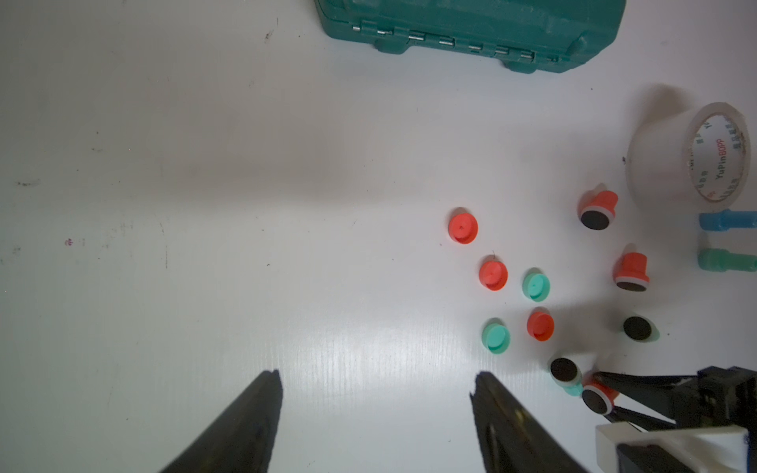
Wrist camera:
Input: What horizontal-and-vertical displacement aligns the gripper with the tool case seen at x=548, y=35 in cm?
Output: 13.1 right, 12.6 up
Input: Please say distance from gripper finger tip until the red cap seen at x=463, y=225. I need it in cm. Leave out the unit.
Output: 17.8
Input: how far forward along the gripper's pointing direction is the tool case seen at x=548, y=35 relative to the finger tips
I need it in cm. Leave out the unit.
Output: 18.4
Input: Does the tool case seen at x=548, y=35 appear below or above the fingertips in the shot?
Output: above
